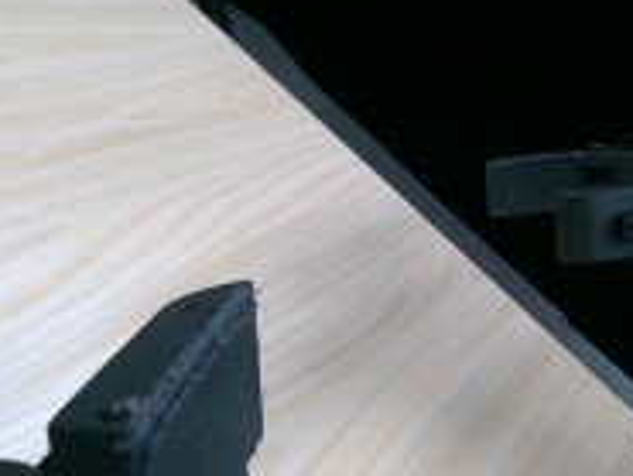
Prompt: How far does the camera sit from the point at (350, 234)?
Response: 43.9cm.

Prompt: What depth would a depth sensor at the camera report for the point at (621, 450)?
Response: 40.1cm.

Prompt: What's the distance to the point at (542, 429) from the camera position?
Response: 38.7cm.

